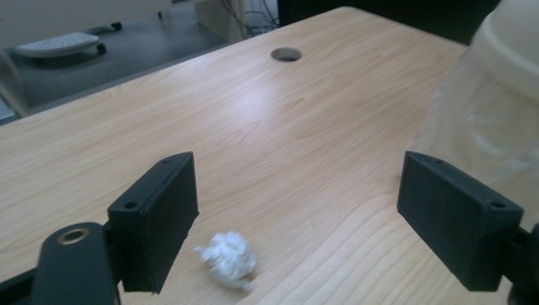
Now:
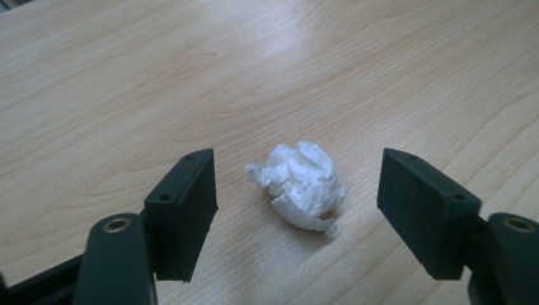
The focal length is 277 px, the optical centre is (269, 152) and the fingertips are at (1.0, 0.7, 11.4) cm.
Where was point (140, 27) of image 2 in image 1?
[128, 138]
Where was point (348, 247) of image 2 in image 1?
[257, 299]
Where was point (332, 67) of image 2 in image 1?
[259, 175]
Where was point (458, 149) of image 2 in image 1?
[330, 232]
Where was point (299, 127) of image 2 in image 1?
[234, 218]
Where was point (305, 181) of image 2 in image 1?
[229, 257]
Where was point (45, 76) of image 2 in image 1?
[52, 176]
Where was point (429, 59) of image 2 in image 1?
[321, 170]
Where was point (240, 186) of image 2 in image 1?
[191, 260]
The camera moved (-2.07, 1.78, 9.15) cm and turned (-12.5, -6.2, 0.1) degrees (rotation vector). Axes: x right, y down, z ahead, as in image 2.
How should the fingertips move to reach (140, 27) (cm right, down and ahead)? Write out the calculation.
Same point in image 1: (128, 138)
Lens distortion: small
With the camera's turn undone = (128, 138) rotated by (12.5, 6.2, -0.1) degrees = (160, 78)
Shift in y = 78 - 27 = 51 px
Pixels from centre = 78 - 152 = -74 px
Depth = (focal length * move down - pixels from centre * move ahead) / shift = (277 * 1.78 - (-74) * 9.15) / 51 = (493.06 - (-677.1)) / 51 = 1170.16 / 51 = 22.9 cm
Right of the camera: about -10.8 cm
Down from the camera: about -10.5 cm
From the fingertips = (right, down, depth) - fingertips = (-10.8, -10.5, 22.9) - (1.0, 0.7, 11.4) = (-11.8, -11.2, 11.5) cm
Would the fingertips close on that exact spot? no
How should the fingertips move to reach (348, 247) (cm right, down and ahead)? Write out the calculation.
Same point in image 1: (257, 299)
Lens distortion: small
With the camera's turn undone = (257, 299) rotated by (12.5, 6.2, -0.1) degrees = (287, 229)
Shift in x = 287 - 348 = -61 px
Pixels from centre = 287 - 269 = 18 px
Depth = (focal length * move right - pixels from centre * move ahead) / shift = (277 * (-2.07) - 18 * 9.15) / (-61) = (-573.39 - 164.7) / (-61) = -738.09 / (-61) = 12.1 cm
Right of the camera = (x - centre x) * depth / focal length = (348 - 269) * 12.1 / 277 = 3.5 cm
Down from the camera = (y - centre y) * depth / focal length = (247 - 152) * 12.1 / 277 = 4.1 cm
From the fingertips = (right, down, depth) - fingertips = (3.5, 4.1, 12.1) - (1.0, 0.7, 11.4) = (2.5, 3.4, 0.7) cm
Would the fingertips close on that exact spot? no
